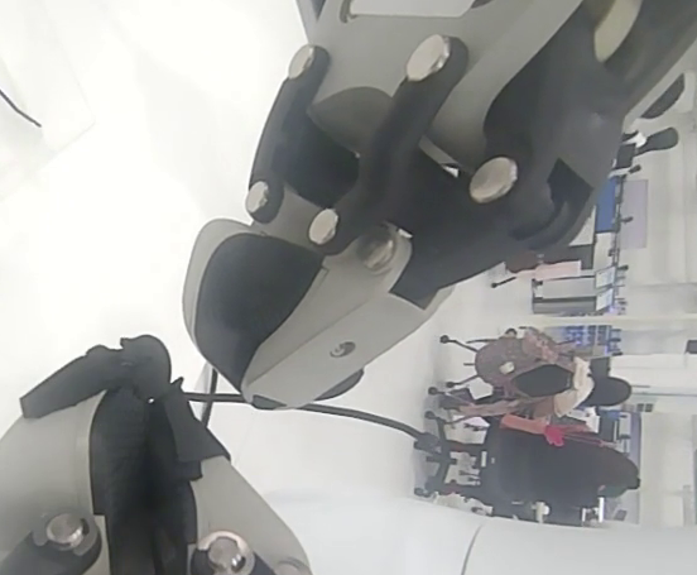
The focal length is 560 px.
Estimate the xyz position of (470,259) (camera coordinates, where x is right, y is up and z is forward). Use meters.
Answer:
(0.021, 0.003, 0.127)

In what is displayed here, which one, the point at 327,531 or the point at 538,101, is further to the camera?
the point at 327,531

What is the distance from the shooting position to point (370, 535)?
433 mm

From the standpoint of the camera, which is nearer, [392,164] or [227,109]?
[392,164]

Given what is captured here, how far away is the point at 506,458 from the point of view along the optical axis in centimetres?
394.4

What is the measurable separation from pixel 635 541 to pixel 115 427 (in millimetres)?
411

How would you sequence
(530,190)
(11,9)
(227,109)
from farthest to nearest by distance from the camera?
(227,109) > (11,9) > (530,190)

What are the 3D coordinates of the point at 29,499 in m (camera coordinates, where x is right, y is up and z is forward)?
(-0.053, -0.036, 0.081)

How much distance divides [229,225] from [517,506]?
4.208 m

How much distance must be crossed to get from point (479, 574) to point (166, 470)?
35.5cm

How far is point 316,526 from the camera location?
1.466 ft

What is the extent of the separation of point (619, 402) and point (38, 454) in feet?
16.607

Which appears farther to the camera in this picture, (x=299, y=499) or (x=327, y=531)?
(x=299, y=499)

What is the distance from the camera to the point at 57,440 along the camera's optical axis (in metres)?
0.089

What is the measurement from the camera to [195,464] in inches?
3.96

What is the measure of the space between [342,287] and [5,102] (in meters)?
0.285

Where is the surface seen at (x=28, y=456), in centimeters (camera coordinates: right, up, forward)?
(-5.6, -2.9, 8.6)

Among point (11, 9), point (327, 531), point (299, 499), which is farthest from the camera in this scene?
point (299, 499)

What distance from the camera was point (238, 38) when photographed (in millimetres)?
571

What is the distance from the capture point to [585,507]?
373.6 centimetres

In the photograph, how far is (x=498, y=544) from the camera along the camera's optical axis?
420mm

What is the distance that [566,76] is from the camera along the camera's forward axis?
121 millimetres

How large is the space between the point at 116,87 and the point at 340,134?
0.316 metres
